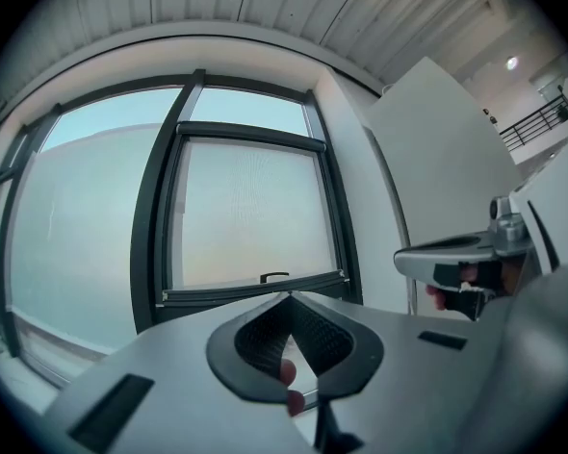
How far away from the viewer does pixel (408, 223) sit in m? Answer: 0.422 m
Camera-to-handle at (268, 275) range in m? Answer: 0.606 m
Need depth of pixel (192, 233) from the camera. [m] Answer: 0.573 m
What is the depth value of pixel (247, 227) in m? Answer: 0.664 m
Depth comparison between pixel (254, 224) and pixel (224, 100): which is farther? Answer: Pixel (224, 100)
